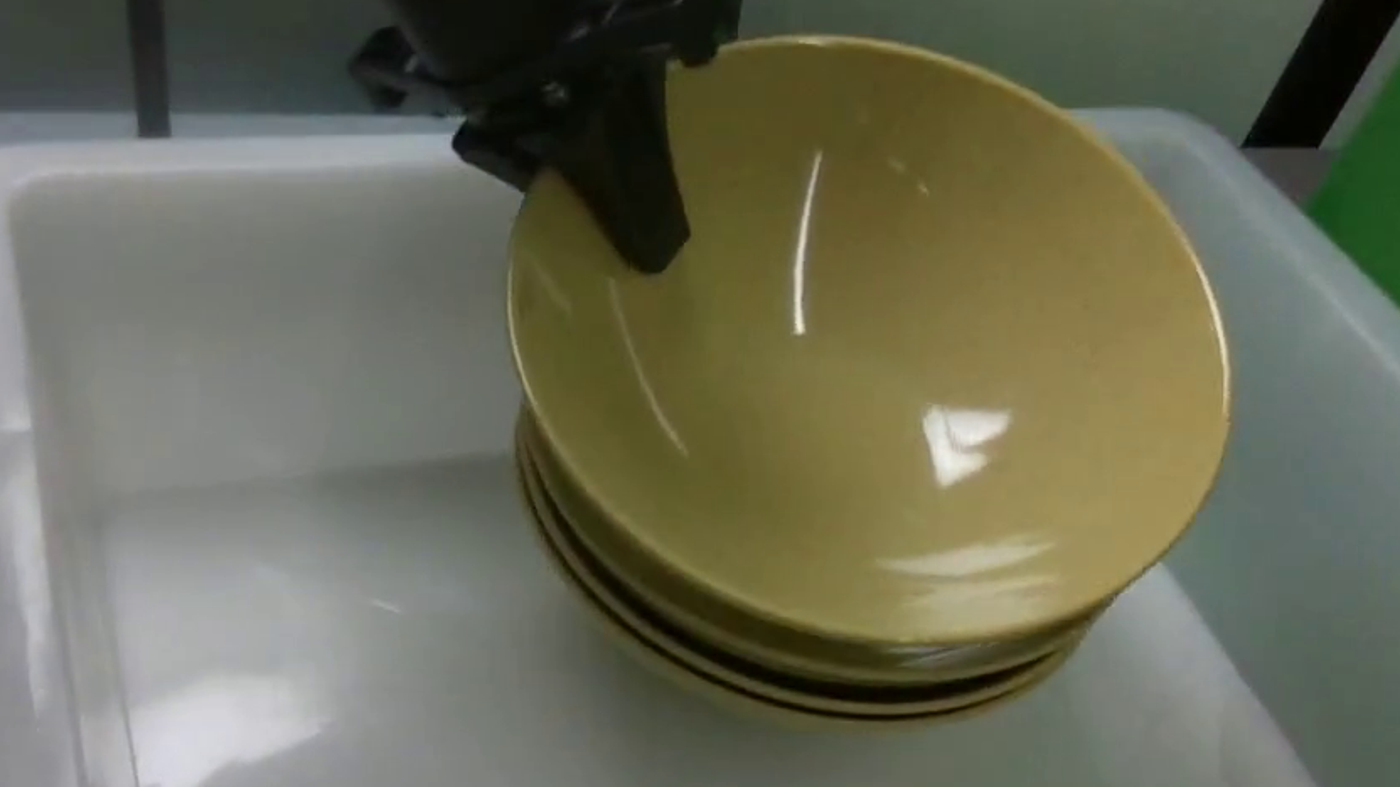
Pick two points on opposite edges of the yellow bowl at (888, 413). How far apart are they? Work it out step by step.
Real size ≈ 21.7 cm
Edges: (631, 537), (1121, 159)
Size in pixels = sqrt((1121 - 631)^2 + (537 - 159)^2) = 619 px
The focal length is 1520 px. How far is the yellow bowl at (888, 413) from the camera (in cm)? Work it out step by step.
Depth = focal length * real size / size in pixels = 1520 * 21.7 / 619 = 53.3 cm
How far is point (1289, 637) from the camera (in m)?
0.618
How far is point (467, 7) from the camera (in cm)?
42.4
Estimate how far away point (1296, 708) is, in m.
0.619
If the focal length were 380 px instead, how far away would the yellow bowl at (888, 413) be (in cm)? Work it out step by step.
Depth = focal length * real size / size in pixels = 380 * 21.7 / 619 = 13.3 cm
